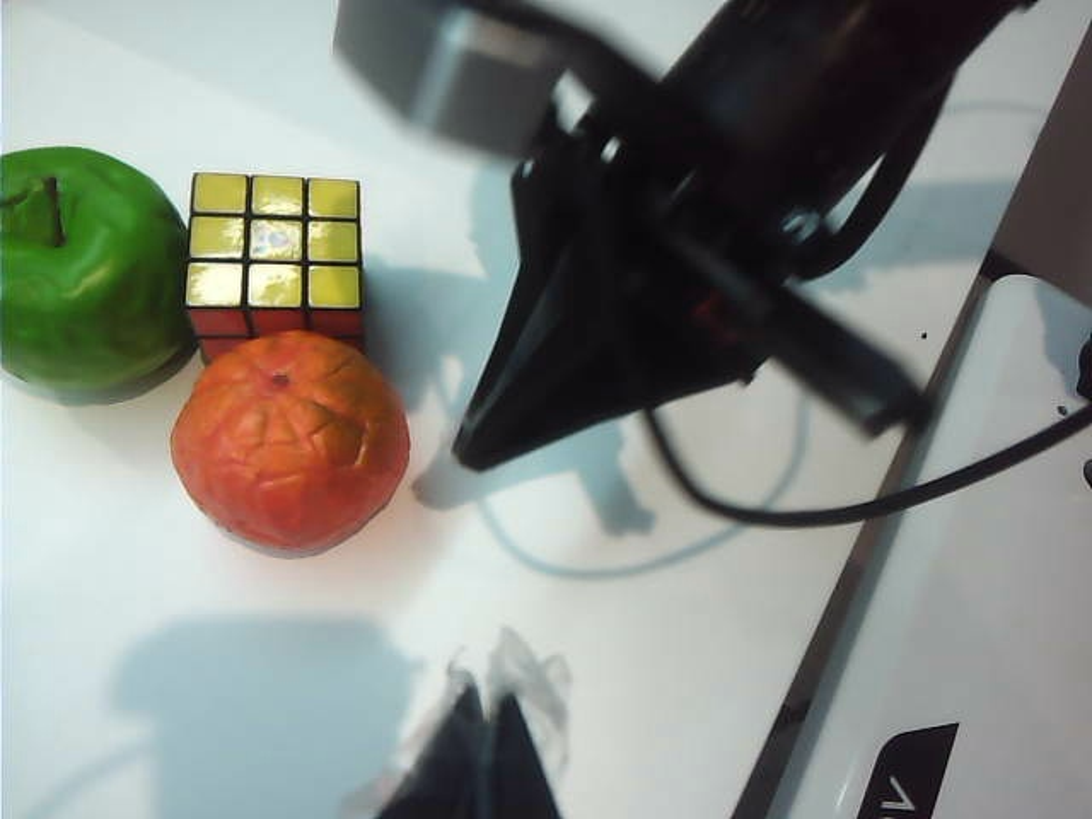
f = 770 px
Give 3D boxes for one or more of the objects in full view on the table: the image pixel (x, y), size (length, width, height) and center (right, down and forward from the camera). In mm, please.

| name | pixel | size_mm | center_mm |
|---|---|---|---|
| orange persimmon fruit | [292, 441] | [65, 64, 70] | [-83, 18, 267] |

